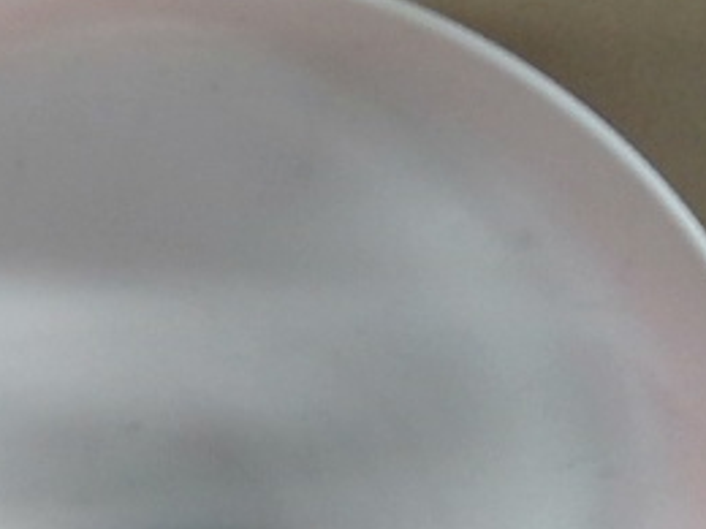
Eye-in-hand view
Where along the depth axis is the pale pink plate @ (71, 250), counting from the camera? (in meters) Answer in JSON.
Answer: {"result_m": 0.129}
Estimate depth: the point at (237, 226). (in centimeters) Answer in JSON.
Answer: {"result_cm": 13.2}
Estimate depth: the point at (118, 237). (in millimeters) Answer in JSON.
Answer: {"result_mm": 130}
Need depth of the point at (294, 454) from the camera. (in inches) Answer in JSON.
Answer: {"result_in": 5.6}
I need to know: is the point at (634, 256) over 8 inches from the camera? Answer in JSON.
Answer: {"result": false}
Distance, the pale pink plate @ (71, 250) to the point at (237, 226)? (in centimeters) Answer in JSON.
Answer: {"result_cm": 2.1}
